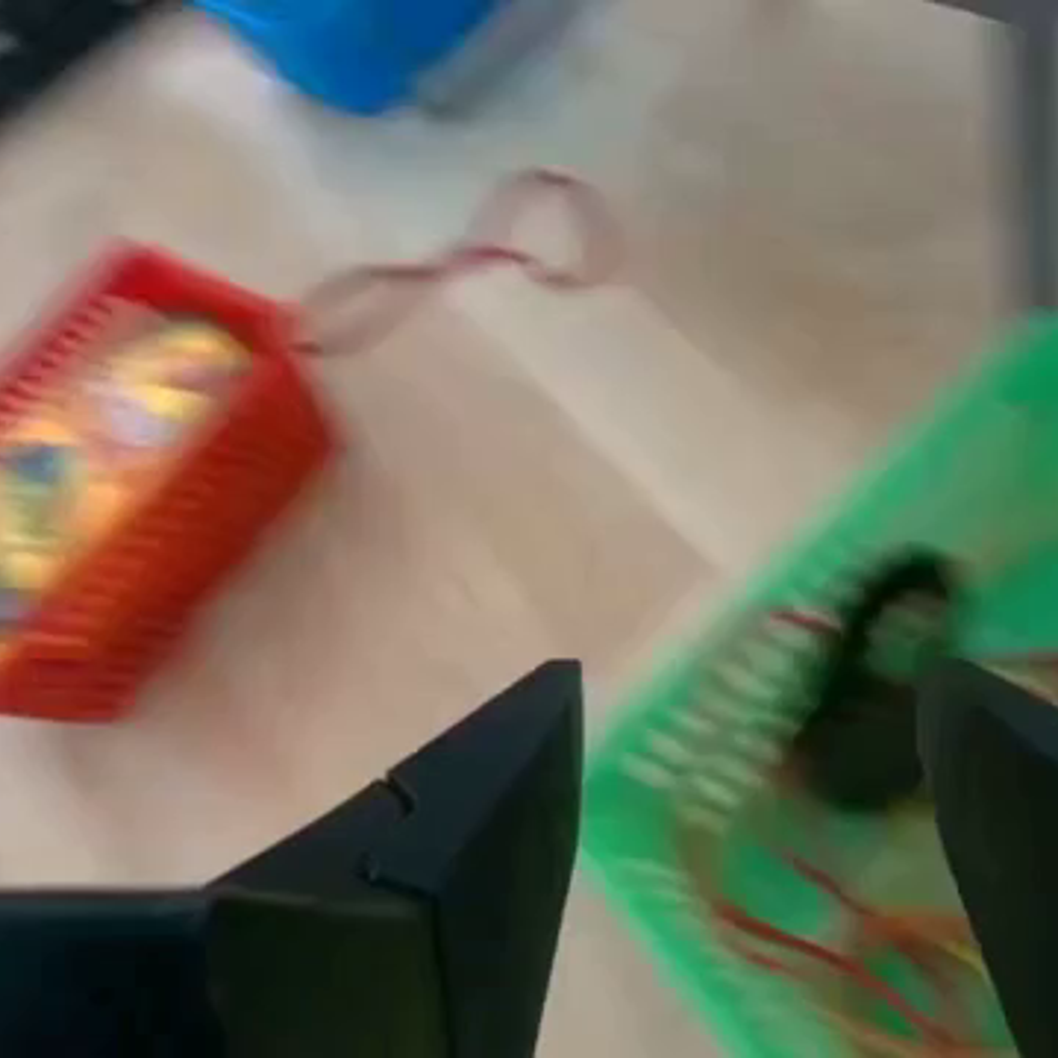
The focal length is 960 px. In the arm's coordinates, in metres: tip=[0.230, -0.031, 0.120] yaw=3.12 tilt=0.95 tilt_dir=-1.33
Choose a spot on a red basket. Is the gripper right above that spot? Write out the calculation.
Red basket: pixel (107, 621)
Spot straight below the gripper: (895, 888)
Error right in the picture ~ -0.225 m
Error up in the picture ~ 0.087 m
Picture right, in the arm's axes = (cos(yaw), sin(yaw)) = (cos(3.12), sin(3.12)) = (-1.000, 0.022)
Picture up, in the arm's axes = (-sin(yaw), cos(yaw)) = (-0.022, -1.000)
Move = error right * picture right + error up * picture up = -0.225 * (-1.000, 0.022) + 0.087 * (-0.022, -1.000) = (0.223, -0.092) m
Target = tip + move = (0.230, -0.031) + (0.223, -0.092) = (0.453, -0.123) m
Length of the move = sqrt(0.223**2 + (-0.092)**2) = 0.241 m
Lined up (within 0.02 m)? 0.241 >= 0.02, so no
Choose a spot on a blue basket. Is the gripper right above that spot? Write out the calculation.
Blue basket: pixel (348, 48)
Spot straight below the gripper: (895, 888)
Error right in the picture ~ -0.190 m
Error up in the picture ~ 0.363 m
Picture right, in the arm's axes = (cos(yaw), sin(yaw)) = (cos(3.12), sin(3.12)) = (-1.000, 0.022)
Picture up, in the arm's axes = (-sin(yaw), cos(yaw)) = (-0.022, -1.000)
Move = error right * picture right + error up * picture up = -0.190 * (-1.000, 0.022) + 0.363 * (-0.022, -1.000) = (0.182, -0.367) m
Target = tip + move = (0.230, -0.031) + (0.182, -0.367) = (0.412, -0.398) m
Length of the move = sqrt(0.182**2 + (-0.367)**2) = 0.410 m
Lined up (within 0.02 m)? 0.410 >= 0.02, so no
